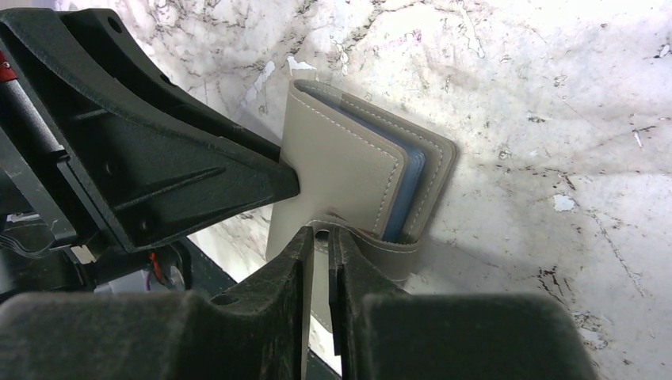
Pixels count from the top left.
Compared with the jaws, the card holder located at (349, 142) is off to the right.
